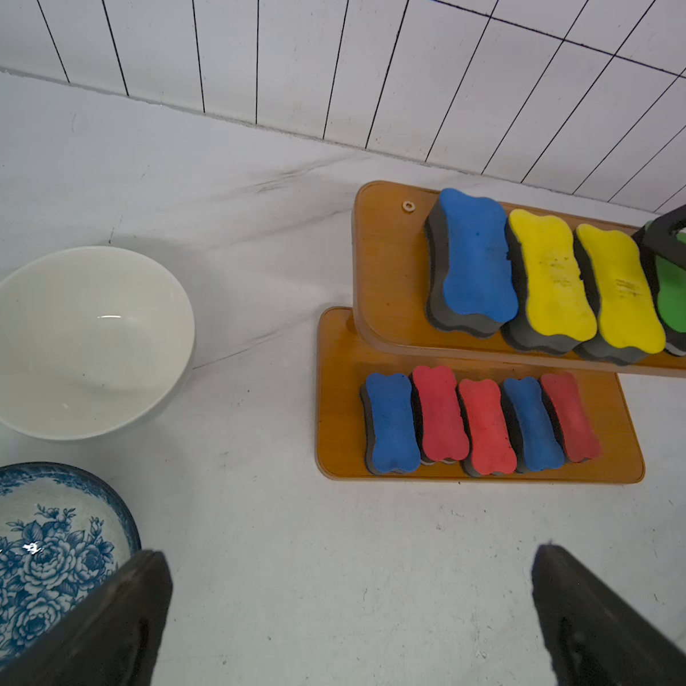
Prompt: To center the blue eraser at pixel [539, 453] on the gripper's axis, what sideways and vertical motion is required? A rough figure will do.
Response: Move the gripper 153mm right and 114mm down.

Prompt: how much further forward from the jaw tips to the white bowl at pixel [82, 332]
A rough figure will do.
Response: Looks like 191mm.

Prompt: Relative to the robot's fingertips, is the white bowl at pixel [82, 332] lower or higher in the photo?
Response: In the photo, the white bowl at pixel [82, 332] appears higher than the robot's fingertips.

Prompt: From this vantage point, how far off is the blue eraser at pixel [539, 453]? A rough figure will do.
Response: About 295mm.

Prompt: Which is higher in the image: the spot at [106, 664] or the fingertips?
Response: The fingertips are higher in the image.

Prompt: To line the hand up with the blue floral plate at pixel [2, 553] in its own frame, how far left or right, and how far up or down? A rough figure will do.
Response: You'd move 190mm left and 107mm down.

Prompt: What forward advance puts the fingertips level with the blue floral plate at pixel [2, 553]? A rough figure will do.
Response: Roughly 81mm ahead of the tips.

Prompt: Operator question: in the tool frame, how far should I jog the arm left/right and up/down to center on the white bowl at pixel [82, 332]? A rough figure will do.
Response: Go 187mm left and 30mm down.

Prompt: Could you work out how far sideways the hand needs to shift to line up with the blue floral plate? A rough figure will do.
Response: My estimate is 190mm left.

